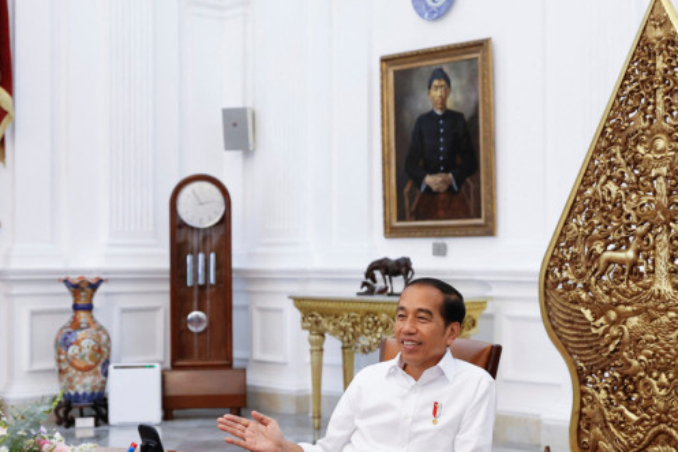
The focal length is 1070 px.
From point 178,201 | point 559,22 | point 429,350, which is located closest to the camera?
point 429,350

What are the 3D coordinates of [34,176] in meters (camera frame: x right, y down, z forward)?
(-2.23, -0.36, 7.92)

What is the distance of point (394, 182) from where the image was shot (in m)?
7.55

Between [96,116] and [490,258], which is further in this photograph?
[96,116]

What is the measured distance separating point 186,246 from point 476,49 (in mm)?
2620

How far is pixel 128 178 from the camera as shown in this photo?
327 inches

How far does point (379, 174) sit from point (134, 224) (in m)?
1.99

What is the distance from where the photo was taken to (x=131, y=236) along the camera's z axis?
27.2 ft

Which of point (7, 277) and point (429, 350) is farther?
point (7, 277)

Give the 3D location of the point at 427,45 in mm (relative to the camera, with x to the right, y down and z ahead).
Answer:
(616, -1251, 7422)

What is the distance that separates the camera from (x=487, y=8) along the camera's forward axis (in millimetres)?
7067

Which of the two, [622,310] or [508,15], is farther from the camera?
[508,15]

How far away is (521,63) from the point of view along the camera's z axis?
22.4ft

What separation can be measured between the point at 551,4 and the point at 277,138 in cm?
259

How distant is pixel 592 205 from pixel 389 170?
14.6 ft

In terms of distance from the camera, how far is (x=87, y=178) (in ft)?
26.8

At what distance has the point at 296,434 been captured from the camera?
723 cm

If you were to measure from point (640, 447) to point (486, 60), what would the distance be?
14.1ft

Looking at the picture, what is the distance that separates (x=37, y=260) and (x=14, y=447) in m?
6.17

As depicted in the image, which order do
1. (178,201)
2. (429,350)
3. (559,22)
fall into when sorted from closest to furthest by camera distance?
(429,350) < (559,22) < (178,201)

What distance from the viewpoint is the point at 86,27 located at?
8.21 m

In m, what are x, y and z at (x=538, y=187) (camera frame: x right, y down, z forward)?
(1.26, -0.24, 6.72)

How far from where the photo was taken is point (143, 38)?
841 centimetres
